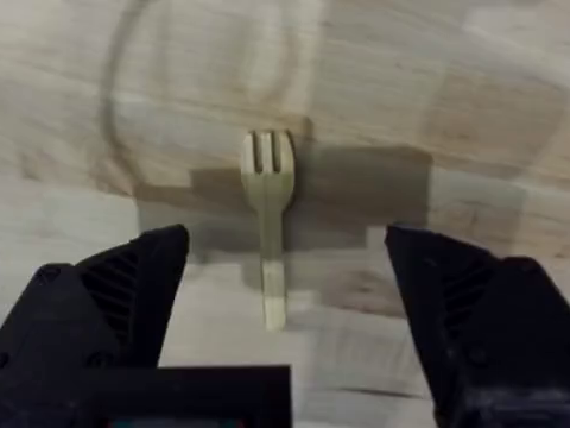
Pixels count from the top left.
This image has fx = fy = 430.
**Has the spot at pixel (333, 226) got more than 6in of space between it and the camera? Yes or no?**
Yes

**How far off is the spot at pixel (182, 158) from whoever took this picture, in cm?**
20.9

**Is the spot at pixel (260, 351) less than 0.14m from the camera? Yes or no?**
No

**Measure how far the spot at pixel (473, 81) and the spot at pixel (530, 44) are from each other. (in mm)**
28

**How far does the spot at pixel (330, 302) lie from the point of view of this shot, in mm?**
248

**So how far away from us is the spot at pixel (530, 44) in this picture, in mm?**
191

